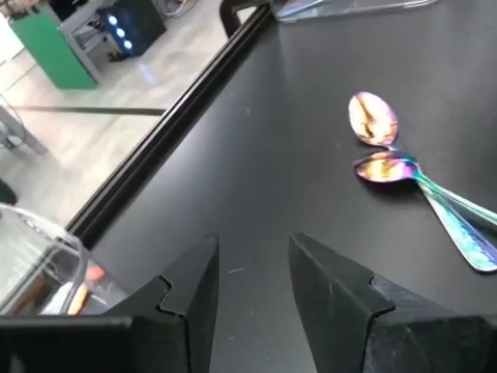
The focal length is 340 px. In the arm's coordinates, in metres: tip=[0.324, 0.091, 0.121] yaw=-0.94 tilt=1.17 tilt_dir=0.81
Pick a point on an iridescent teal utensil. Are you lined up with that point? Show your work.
Iridescent teal utensil: pixel (375, 123)
Where the gripper would land, going straight down: (322, 366)
Offset right in the image: about 0.081 m
Offset up in the image: about 0.167 m
Image right, in the arm's axes = (cos(yaw), sin(yaw)) = (cos(-0.94), sin(-0.94)) = (0.590, -0.808)
Image up, in the arm's axes = (-sin(yaw), cos(yaw)) = (0.808, 0.590)
Move = offset right * image right + offset up * image up = 0.081 * (0.590, -0.808) + 0.167 * (0.808, 0.590) = (0.183, 0.033) m
Target = tip + move = (0.324, 0.091) + (0.183, 0.033) = (0.507, 0.124) m
Length of the move = sqrt(0.183^2 + 0.033^2) = 0.186 m
Lined up (within 0.02 m)? 0.186 >= 0.02, so no
